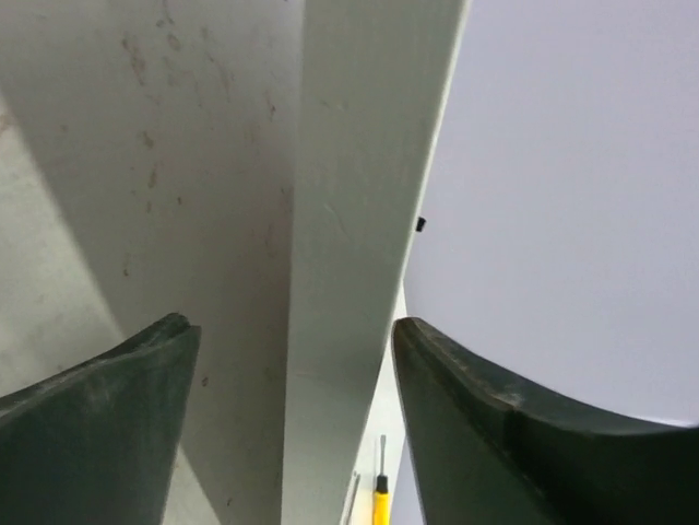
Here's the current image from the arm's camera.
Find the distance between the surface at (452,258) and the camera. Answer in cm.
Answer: 77.4 cm
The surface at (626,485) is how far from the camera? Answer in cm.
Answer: 4.8 cm
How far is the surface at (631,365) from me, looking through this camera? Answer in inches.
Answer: 30.5 in
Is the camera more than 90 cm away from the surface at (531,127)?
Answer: No
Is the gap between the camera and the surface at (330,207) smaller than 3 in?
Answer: No
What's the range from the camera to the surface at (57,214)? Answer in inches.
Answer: 6.2 in
